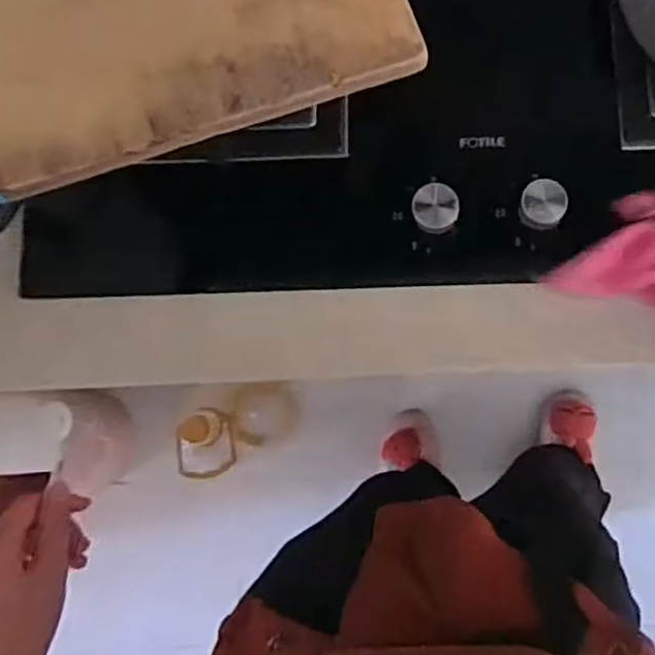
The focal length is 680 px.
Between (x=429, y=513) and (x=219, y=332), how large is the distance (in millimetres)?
357

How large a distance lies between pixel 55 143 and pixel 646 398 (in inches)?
48.96

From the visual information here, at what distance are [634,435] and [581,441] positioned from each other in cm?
20.4

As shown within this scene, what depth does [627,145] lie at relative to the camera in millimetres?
551

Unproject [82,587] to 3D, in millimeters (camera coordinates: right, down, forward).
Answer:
(-382, 413, 1294)

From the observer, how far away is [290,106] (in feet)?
1.383

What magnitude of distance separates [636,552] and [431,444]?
47.3cm

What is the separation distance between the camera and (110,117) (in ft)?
1.403

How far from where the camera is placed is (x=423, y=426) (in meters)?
1.341

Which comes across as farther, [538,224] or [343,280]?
[343,280]

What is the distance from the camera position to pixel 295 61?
41.9 centimetres

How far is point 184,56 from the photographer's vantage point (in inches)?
16.94

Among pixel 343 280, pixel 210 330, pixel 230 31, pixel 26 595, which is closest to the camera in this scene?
pixel 230 31

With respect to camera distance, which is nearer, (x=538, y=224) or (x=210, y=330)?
(x=538, y=224)

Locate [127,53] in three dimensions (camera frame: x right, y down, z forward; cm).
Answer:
(-11.9, -17.1, 43.3)

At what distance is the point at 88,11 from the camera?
445 millimetres

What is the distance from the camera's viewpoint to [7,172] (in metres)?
0.432

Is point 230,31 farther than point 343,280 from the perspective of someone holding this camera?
No

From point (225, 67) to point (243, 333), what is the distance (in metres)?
0.398

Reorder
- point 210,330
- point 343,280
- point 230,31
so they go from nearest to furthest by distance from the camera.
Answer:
point 230,31 < point 343,280 < point 210,330

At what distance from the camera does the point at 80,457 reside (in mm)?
1275

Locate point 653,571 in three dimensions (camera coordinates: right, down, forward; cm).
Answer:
(64.7, 47.6, 131.9)

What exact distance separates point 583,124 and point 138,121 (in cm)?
36.2
